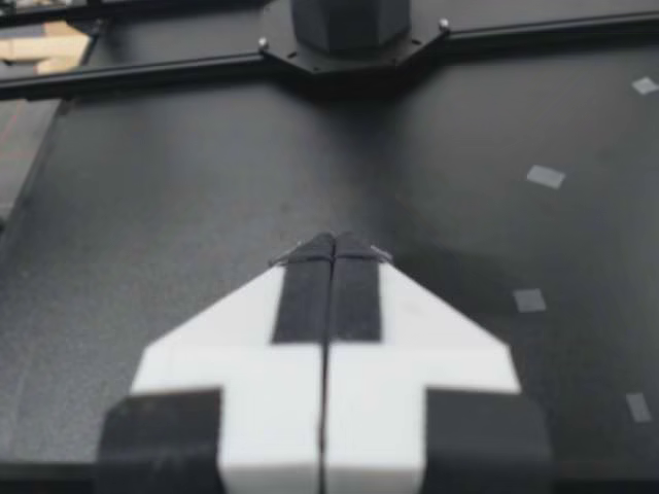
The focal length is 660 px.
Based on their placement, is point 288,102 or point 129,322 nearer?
point 129,322

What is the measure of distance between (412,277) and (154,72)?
0.397 meters

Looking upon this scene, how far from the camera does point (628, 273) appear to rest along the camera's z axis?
47.8 centimetres

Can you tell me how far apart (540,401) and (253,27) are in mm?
568

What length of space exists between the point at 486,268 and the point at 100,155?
0.390 metres

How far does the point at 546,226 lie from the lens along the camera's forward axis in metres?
0.518

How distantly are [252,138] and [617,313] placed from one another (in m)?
0.362

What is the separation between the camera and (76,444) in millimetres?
430

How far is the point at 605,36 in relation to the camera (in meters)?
0.694

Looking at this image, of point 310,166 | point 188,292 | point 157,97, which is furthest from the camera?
point 157,97

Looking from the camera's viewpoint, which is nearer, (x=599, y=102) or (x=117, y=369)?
(x=117, y=369)

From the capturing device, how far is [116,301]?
513 mm

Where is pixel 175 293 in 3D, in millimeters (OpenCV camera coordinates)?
(-118, 29, 512)

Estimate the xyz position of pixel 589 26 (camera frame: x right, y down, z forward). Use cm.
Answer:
(27.7, -24.3, 68.9)

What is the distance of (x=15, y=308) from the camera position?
0.519m

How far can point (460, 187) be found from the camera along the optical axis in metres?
0.559

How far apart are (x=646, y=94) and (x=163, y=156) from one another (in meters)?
0.465

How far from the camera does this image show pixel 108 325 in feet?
1.630

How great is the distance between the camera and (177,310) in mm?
500

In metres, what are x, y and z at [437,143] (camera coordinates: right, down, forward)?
(0.102, -0.104, 0.604)

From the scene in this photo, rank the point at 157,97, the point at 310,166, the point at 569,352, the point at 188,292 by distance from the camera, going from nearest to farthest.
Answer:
1. the point at 569,352
2. the point at 188,292
3. the point at 310,166
4. the point at 157,97

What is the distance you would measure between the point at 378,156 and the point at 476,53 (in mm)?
199
